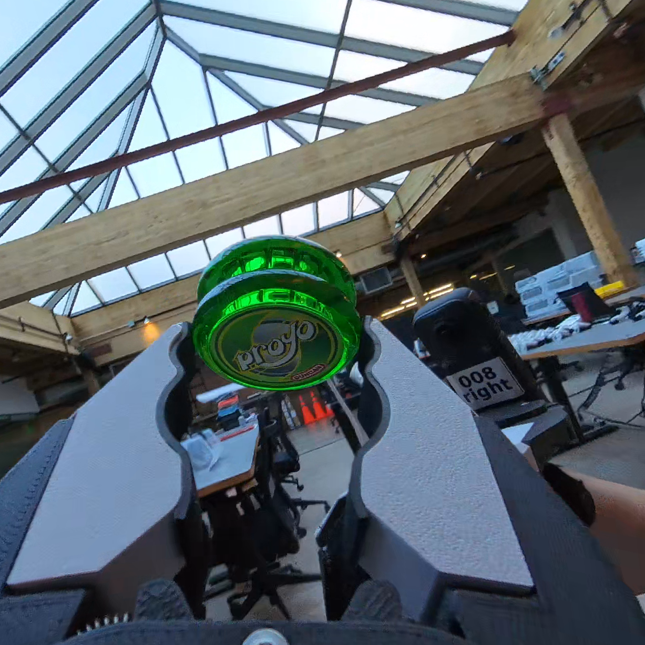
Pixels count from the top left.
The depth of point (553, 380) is 3.03 meters.
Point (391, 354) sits 0.11 meters from the camera.
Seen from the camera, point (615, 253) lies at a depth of 5.21 meters.
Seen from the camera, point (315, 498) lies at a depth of 3.85 meters.
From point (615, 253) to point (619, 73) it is 2.14 meters.
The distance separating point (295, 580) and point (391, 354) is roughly 2.29 meters.
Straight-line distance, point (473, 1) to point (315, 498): 5.90 meters.
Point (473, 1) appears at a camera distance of 5.58 meters.
